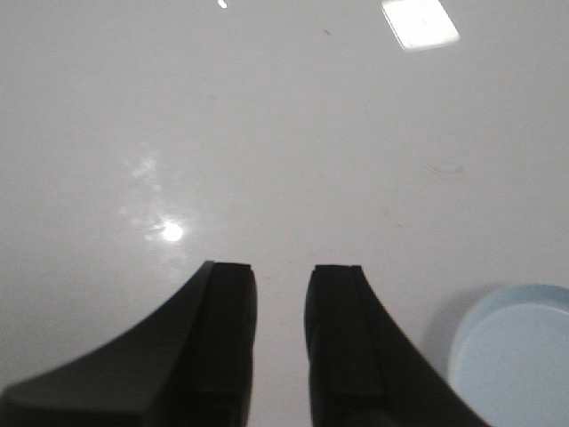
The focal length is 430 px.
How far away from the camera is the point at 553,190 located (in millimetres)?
425

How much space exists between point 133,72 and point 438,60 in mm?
345

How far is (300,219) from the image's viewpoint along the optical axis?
1.312 ft

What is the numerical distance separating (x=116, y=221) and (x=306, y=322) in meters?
0.326

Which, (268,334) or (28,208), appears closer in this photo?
(268,334)

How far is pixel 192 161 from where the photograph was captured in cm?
42.6

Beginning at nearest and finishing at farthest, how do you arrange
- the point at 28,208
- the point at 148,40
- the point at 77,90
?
the point at 28,208, the point at 77,90, the point at 148,40

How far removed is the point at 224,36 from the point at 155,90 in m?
0.110

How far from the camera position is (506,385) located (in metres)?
0.334

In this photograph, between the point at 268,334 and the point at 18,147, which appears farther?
the point at 18,147

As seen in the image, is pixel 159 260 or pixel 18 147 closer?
pixel 159 260

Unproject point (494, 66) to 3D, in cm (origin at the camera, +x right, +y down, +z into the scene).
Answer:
(24.2, -14.7, 50.7)

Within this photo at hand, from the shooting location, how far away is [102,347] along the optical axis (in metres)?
0.074

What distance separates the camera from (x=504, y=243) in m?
0.396

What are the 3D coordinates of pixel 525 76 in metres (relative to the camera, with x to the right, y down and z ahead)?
(0.274, -0.134, 0.501)

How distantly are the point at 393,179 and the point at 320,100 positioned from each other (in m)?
0.118

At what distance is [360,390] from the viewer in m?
0.071

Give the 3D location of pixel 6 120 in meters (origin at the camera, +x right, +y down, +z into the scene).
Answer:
(-0.279, -0.073, 0.440)

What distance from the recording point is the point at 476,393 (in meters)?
0.330

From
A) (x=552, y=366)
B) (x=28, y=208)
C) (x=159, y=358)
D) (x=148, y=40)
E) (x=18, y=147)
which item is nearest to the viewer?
(x=159, y=358)

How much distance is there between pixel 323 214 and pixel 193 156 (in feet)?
0.460

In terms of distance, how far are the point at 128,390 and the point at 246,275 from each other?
0.047 meters

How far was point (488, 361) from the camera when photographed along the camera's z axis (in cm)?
34.3
